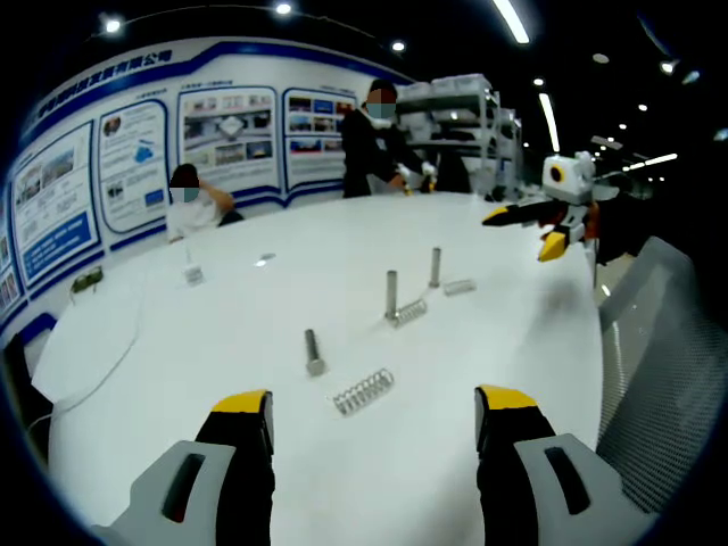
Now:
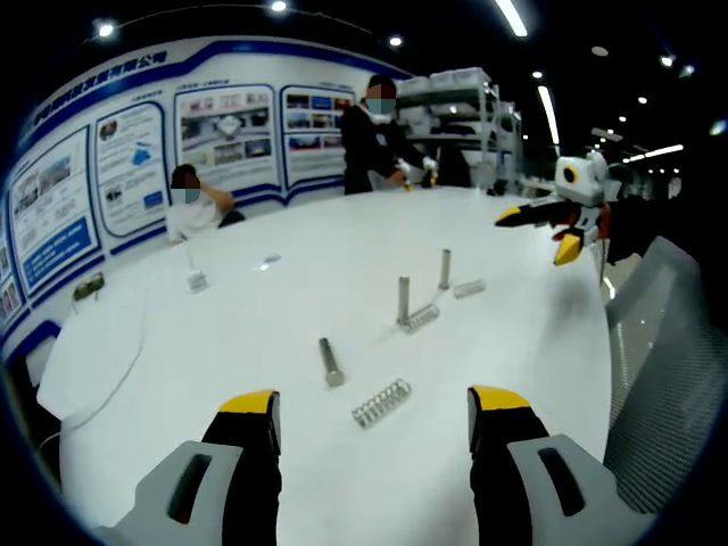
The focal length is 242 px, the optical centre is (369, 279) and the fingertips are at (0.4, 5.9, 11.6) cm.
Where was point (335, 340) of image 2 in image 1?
[320, 331]
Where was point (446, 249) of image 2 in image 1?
[436, 248]
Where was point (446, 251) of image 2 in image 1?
[436, 250]
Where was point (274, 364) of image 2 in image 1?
[262, 355]
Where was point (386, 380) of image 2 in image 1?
[369, 370]
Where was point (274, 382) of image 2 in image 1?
[265, 379]
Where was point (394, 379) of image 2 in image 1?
[377, 369]
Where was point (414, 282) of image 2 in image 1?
[402, 278]
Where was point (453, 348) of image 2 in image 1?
[440, 342]
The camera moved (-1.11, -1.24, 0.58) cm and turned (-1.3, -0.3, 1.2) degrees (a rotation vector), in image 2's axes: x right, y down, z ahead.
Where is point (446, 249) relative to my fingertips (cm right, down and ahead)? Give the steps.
In image 1: (436, 248)
Lens distortion: small
With the camera's turn undone = (436, 248) rotated by (1.3, 0.3, -1.2) degrees = (437, 241)
Disparity in x = 437 - 446 = -9 px, too small to triangulate
Depth by eye ≈ 32.1 cm
Right of the camera ≈ 10.7 cm
Down from the camera ≈ -4.1 cm
Offset = (right, down, depth) - fingertips = (10.7, -4.1, 32.1) - (0.4, 5.9, 11.6) = (10.3, -10.0, 20.5) cm
Would the fingertips close on that exact spot? no
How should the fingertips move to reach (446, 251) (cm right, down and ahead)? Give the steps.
In image 1: (436, 250)
Lens distortion: small
With the camera's turn undone = (436, 250) rotated by (1.3, 0.3, -1.2) degrees = (437, 243)
Disparity in x = 437 - 446 = -9 px, too small to triangulate
Depth by eye ≈ 32.0 cm
Right of the camera ≈ 10.7 cm
Down from the camera ≈ -3.7 cm
Offset = (right, down, depth) - fingertips = (10.7, -3.7, 32.0) - (0.4, 5.9, 11.6) = (10.3, -9.6, 20.4) cm
Would the fingertips close on that exact spot? no
